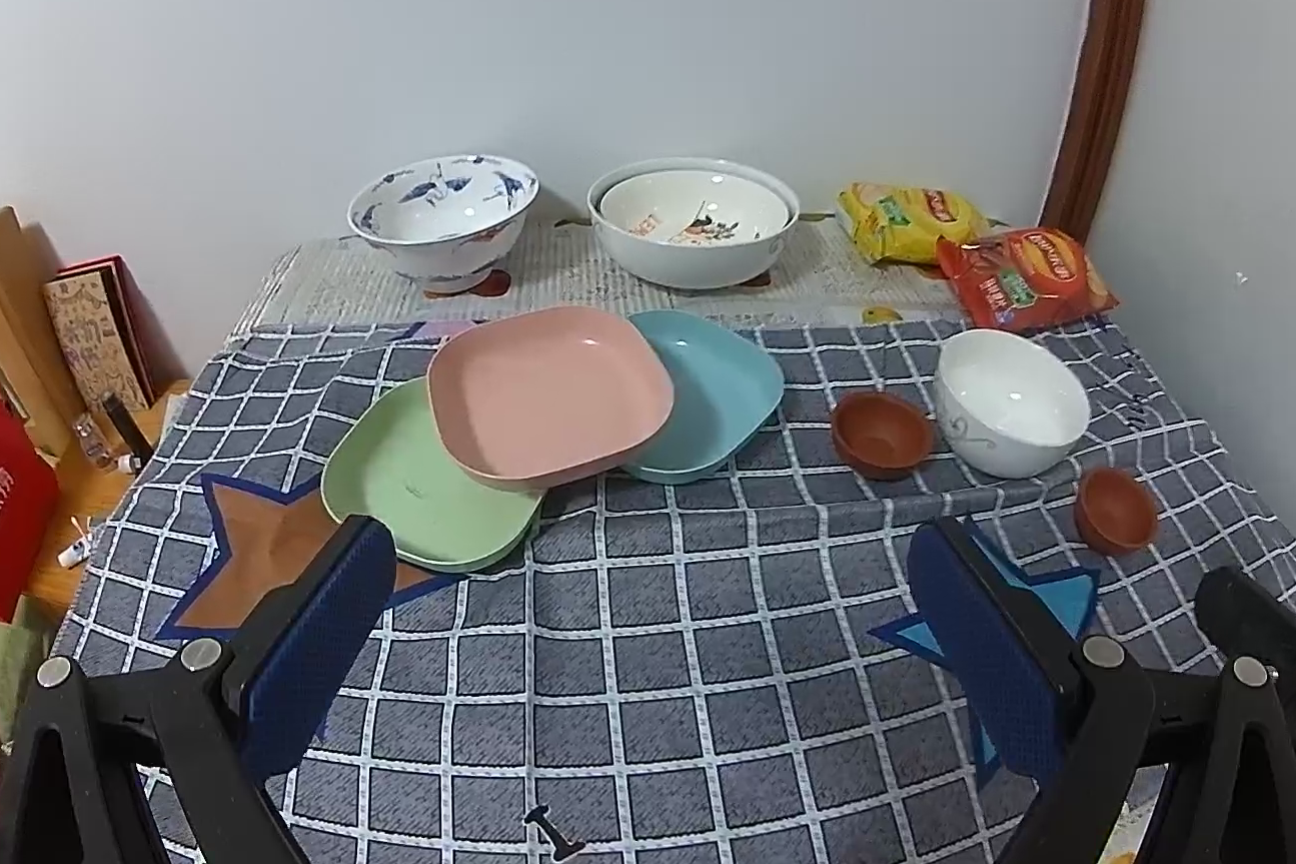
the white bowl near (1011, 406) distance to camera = 411 millimetres.
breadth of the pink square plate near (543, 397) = 144 millimetres.
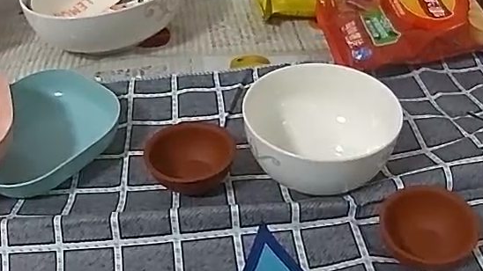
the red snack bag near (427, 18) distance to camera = 534 millimetres.
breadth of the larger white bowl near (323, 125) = 117 millimetres.
